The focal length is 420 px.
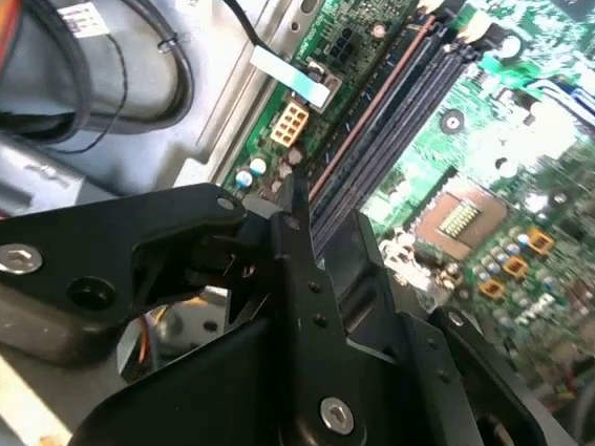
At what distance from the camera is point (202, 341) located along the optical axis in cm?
28.5

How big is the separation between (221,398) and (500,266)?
8.36 inches

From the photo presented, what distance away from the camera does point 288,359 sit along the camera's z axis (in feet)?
0.236

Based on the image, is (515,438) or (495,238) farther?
(495,238)

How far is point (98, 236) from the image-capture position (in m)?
0.077

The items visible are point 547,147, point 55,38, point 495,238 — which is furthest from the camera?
point 495,238

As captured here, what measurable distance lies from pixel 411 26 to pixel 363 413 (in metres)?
0.146

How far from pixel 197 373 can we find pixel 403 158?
16.7 centimetres

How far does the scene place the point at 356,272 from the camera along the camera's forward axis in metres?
0.121

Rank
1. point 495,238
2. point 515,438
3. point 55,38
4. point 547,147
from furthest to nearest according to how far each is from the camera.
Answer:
point 495,238 → point 547,147 → point 55,38 → point 515,438

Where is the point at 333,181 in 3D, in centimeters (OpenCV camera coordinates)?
(1.8, -2.1, 20.9)

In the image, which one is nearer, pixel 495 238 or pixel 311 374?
pixel 311 374

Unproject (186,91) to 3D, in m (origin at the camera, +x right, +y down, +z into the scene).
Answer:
(-0.054, -0.064, 0.203)

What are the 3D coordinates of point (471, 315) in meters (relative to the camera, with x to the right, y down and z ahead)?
(0.108, 0.057, 0.254)

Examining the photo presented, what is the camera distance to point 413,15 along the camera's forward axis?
0.539 feet

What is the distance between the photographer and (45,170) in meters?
0.169

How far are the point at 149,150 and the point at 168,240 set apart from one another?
0.152 metres

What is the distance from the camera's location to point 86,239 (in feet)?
0.245

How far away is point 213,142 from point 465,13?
0.435ft

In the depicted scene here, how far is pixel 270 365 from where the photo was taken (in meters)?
0.075

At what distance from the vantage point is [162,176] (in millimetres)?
232

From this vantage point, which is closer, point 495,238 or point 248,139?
point 248,139

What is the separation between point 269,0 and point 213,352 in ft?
0.557
